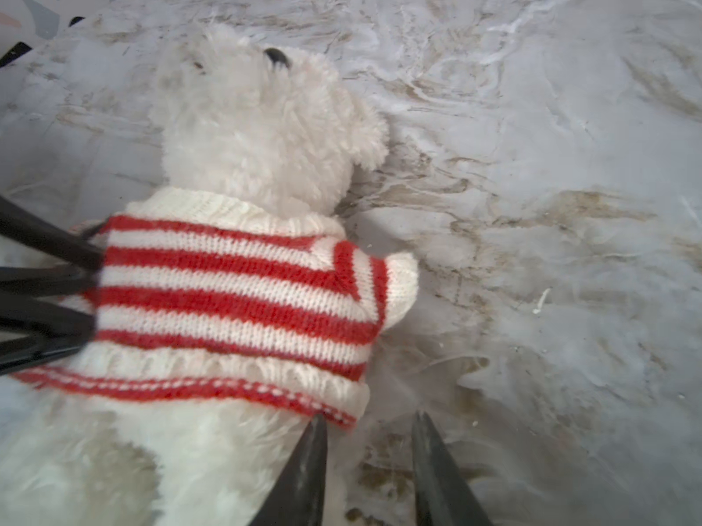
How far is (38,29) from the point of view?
436 mm

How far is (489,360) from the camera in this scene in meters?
0.161

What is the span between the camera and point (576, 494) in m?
0.133

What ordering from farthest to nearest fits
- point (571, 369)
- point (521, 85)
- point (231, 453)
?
point (521, 85) → point (571, 369) → point (231, 453)

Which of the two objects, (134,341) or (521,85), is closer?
(134,341)

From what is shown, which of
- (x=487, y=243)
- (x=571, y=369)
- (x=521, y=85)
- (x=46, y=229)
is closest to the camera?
(x=46, y=229)

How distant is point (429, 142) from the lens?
0.228 m

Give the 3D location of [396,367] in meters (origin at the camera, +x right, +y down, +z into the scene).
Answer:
(0.026, 0.056, 0.169)

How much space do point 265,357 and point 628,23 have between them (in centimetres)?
38.3

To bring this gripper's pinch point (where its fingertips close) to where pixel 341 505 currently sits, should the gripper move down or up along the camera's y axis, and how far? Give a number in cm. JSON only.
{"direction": "down", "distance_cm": 6.1}

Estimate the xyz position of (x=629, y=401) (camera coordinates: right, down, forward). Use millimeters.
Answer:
(141, 66, 142)

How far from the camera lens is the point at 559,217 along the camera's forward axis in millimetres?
186

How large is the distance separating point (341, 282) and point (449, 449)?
106mm

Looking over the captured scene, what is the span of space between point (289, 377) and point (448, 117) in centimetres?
22.2

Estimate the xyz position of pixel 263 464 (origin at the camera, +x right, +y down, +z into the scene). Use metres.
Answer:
(-0.029, 0.063, 0.102)

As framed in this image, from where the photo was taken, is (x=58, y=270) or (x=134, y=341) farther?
(x=58, y=270)

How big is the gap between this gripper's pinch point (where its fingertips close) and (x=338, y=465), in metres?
0.079

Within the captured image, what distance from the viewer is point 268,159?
14.1 cm

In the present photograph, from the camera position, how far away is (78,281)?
136 mm

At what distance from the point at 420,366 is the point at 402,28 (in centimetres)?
30.2

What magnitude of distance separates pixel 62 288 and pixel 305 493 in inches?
5.44

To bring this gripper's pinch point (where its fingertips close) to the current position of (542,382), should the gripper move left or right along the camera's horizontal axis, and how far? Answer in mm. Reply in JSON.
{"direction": "right", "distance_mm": 98}

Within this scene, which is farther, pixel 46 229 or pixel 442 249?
pixel 442 249

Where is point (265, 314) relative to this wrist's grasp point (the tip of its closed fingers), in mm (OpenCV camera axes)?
(-35, -32, 14)

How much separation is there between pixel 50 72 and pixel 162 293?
437 mm

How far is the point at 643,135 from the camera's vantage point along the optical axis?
0.198 meters

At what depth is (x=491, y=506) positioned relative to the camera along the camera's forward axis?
0.137 metres
